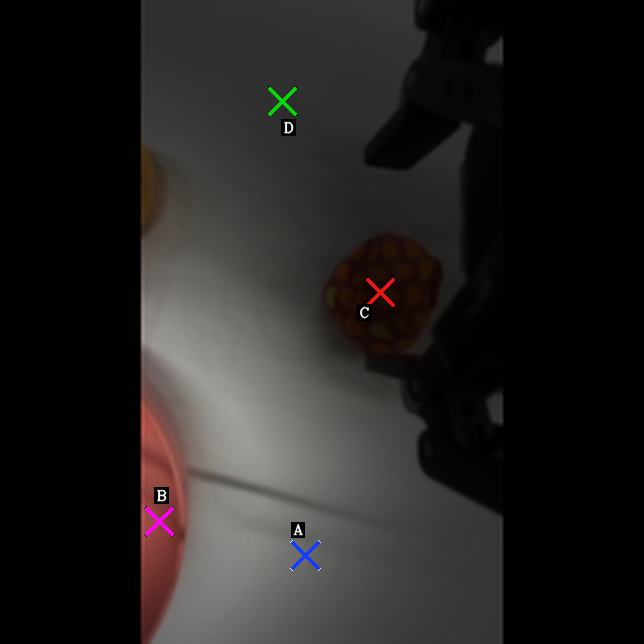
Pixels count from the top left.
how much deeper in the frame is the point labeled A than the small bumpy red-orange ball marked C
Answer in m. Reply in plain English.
The gap is 0.041 metres.
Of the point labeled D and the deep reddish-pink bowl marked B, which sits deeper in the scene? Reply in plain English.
The point labeled D lies farther out.
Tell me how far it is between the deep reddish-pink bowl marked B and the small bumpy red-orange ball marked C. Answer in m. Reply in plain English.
It comes to 0.174 metres.
